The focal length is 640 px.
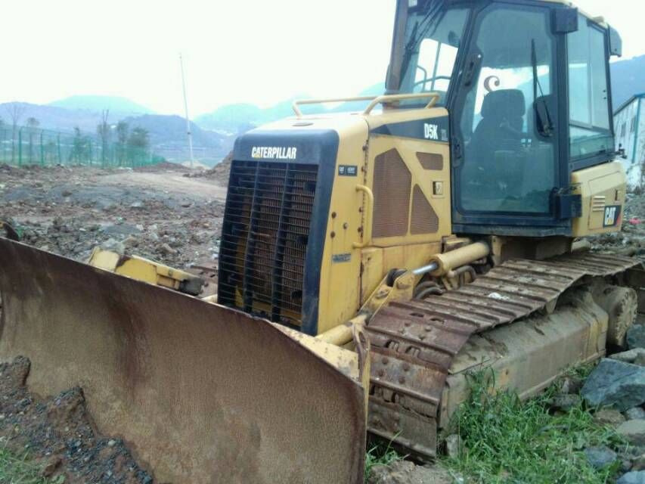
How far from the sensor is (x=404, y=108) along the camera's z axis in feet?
15.0

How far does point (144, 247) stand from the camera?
885cm

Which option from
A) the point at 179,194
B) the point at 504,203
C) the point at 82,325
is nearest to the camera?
the point at 82,325

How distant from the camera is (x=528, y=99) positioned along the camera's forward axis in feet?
15.3

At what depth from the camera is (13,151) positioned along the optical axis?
1027 inches

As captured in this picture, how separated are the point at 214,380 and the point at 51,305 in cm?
165

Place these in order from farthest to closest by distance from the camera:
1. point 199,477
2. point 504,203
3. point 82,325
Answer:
point 504,203, point 82,325, point 199,477

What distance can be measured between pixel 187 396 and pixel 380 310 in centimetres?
125

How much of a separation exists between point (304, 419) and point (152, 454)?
1.03 metres

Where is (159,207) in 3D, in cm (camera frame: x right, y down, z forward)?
(-348, -74, 1380)

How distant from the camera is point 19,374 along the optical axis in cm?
420

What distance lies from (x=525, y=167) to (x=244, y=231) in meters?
2.13

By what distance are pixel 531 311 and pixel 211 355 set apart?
1.95 metres

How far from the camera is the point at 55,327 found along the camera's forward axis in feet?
13.8

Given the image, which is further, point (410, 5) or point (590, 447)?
point (410, 5)

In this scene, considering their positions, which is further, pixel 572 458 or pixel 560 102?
pixel 560 102

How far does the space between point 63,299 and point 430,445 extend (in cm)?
243

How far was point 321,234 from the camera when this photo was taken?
3721 millimetres

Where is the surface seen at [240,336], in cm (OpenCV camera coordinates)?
(-38, 43, 296)

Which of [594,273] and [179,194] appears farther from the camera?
[179,194]

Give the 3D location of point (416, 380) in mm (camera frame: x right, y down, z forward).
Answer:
(497, 736, 3416)

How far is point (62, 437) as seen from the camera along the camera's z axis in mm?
3566

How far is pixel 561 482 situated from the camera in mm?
3217
